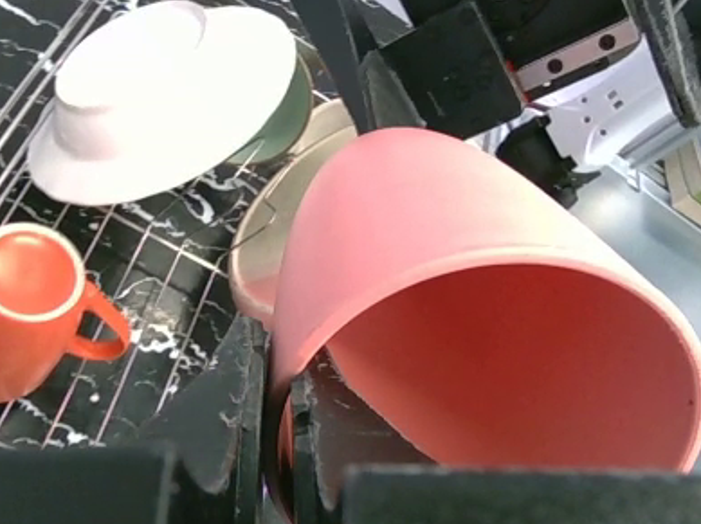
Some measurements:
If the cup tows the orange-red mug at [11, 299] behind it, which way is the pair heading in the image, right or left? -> Right.
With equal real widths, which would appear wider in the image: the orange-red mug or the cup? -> The cup.
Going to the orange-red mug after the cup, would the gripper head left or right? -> Left.
